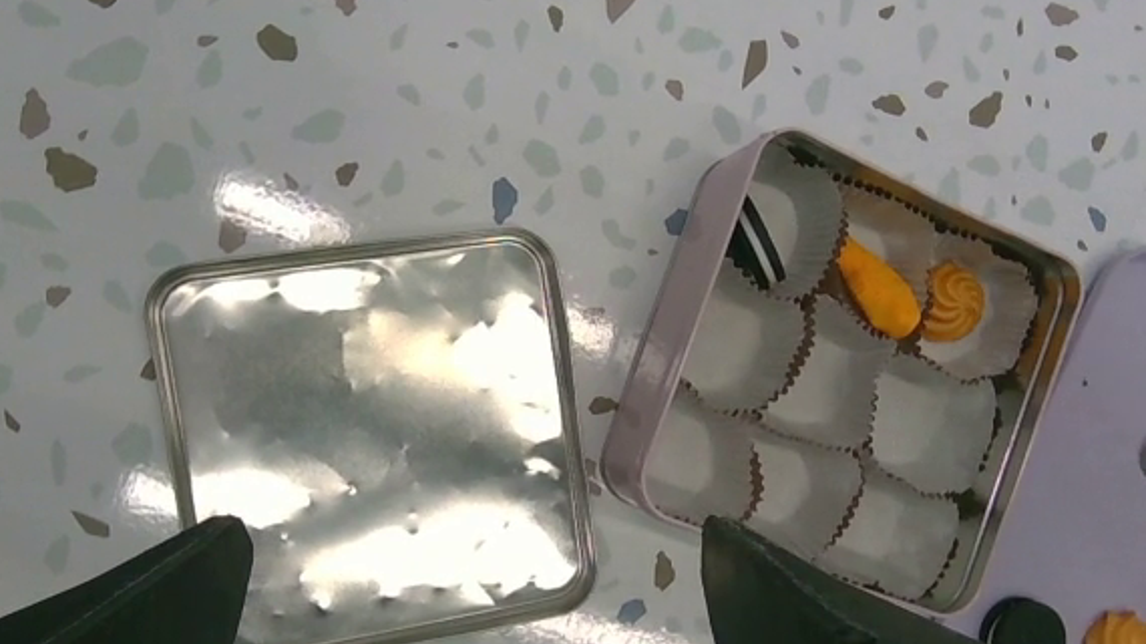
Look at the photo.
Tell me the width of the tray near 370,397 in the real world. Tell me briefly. About 18.6 centimeters across.
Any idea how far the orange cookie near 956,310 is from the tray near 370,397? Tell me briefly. About 29.9 centimeters.
